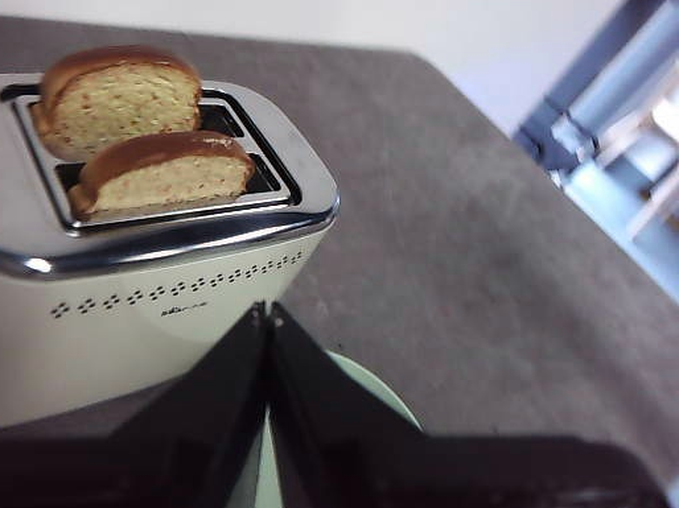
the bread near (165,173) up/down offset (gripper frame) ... Down by 0.027 meters.
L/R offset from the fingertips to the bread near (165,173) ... Left by 0.054 meters.
